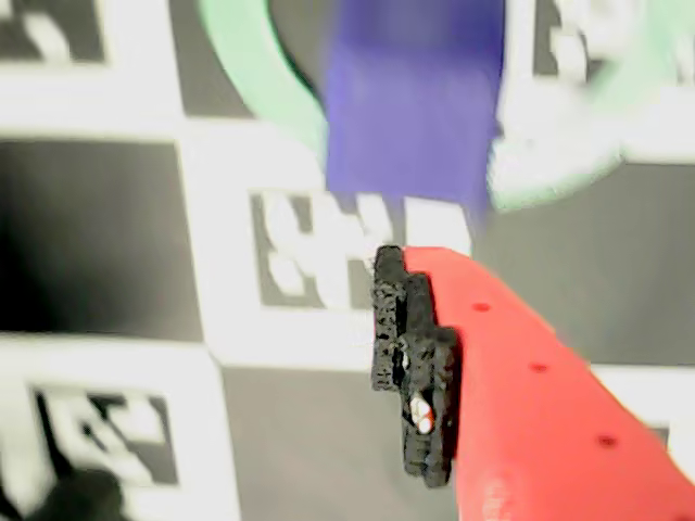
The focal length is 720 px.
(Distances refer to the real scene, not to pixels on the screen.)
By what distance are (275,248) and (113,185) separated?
45mm

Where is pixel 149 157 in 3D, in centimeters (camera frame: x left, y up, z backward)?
(5.6, 2.5, -17.6)

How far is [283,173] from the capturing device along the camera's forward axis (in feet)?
0.571

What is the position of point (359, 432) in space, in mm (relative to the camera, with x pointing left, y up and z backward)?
(4, -53, -212)

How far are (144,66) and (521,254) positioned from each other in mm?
103

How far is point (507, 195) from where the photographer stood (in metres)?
0.172

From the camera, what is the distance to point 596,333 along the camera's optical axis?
189 mm

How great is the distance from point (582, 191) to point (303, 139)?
68mm

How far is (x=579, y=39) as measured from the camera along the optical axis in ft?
0.499

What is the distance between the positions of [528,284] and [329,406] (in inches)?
2.72

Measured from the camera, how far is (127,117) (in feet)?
0.562

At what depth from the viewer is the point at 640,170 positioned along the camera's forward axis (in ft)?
0.544

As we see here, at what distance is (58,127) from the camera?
175mm

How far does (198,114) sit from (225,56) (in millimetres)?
16

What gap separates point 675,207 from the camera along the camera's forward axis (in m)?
0.170

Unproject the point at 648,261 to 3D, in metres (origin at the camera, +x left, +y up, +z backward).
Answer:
(-0.070, -0.001, -0.177)

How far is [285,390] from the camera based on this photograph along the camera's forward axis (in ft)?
0.679

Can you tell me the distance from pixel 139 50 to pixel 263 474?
13.5 cm
